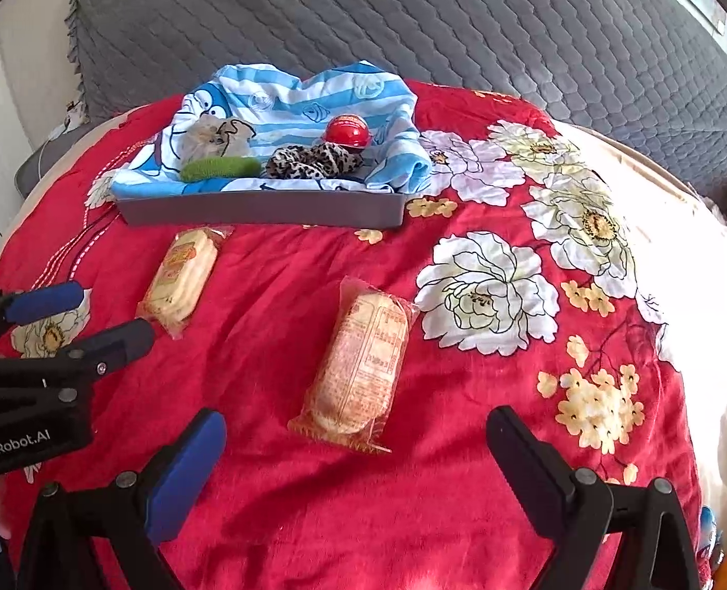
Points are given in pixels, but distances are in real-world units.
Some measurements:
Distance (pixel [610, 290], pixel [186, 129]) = 478 mm
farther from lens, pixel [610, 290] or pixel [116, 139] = pixel [116, 139]
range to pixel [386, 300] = 191 mm
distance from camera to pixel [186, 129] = 313 mm
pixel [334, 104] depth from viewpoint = 350 mm
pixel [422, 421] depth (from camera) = 159 mm
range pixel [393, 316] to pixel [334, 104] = 306 mm
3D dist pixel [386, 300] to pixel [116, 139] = 549 mm
